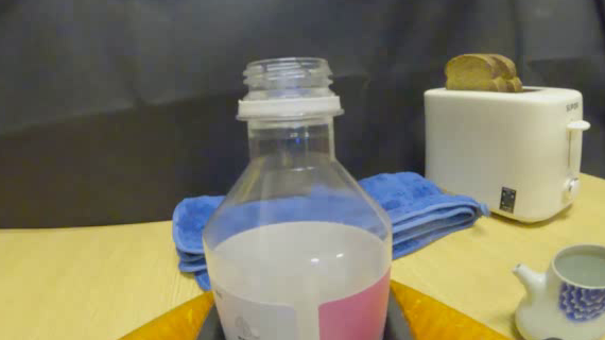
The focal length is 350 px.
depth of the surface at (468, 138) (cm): 37
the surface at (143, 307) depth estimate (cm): 27
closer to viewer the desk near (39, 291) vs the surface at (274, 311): surface at (274, 311)
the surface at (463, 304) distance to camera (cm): 23
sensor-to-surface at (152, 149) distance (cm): 40
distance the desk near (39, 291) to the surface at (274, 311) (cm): 35
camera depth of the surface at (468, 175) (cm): 39
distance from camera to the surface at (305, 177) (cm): 10
